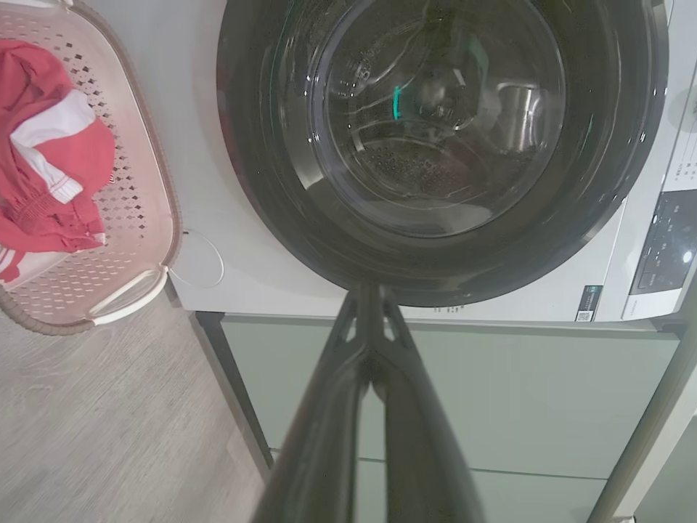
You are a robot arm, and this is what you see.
- If I'm looking through this camera, how far away is pixel (x=546, y=168)?
[A] 10.4 cm
[B] 85.0 cm
[C] 42.1 cm
[D] 20.9 cm
- C
- If I'm looking through this camera, how far away is pixel (x=34, y=484)?
[A] 68.3 cm
[B] 31.1 cm
[C] 46.1 cm
[D] 101.1 cm
- C
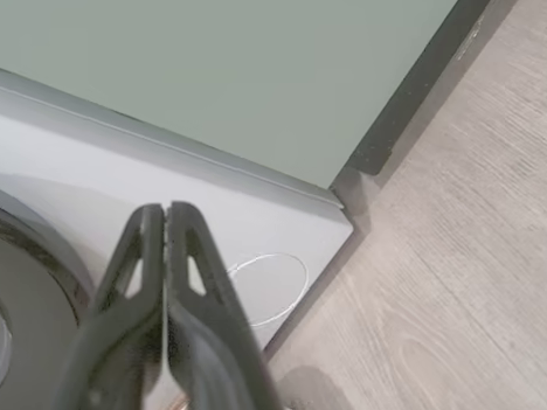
- If I'm looking through this camera, how far away is pixel (x=102, y=22)?
[A] 22.1 cm
[B] 46.7 cm
[C] 10.5 cm
- B
- If I'm looking through this camera, how far away is pixel (x=546, y=341)?
[A] 35.0 cm
[B] 53.7 cm
[C] 22.8 cm
- B
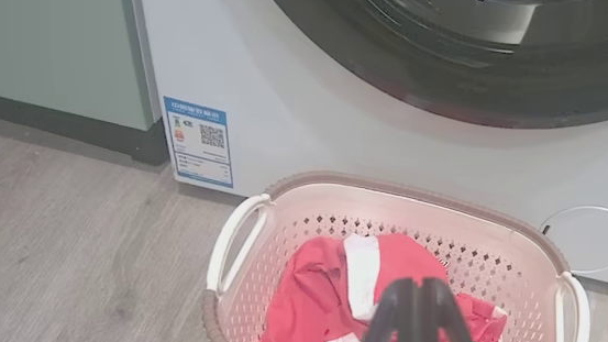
- If I'm looking through this camera, how far away is pixel (x=275, y=133)?
[A] 63.2 cm
[B] 120.4 cm
- A
- If I'm looking through this camera, how far away is pixel (x=339, y=196)?
[A] 227.4 cm
[B] 56.6 cm
[C] 90.0 cm
[D] 143.0 cm
- B
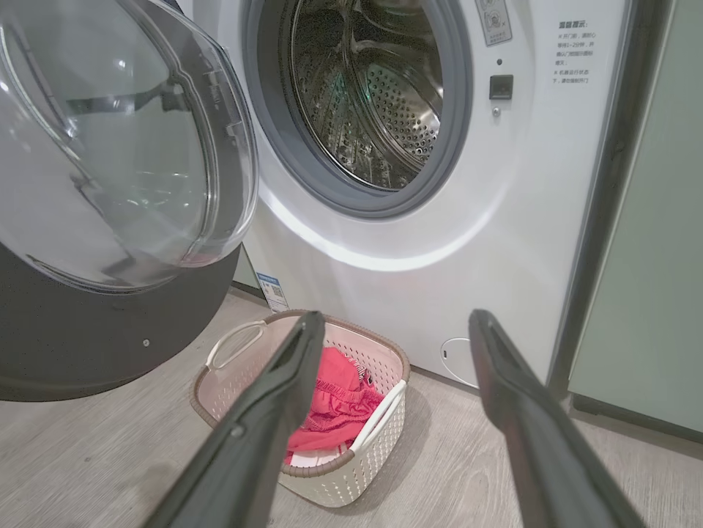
- If I'm looking through this camera, how far away is pixel (x=637, y=419)?
[A] 29.9 cm
[B] 47.0 cm
[C] 74.1 cm
- B
- If I'm looking through this camera, how far away is pixel (x=185, y=397)?
[A] 75.4 cm
[B] 49.8 cm
- A
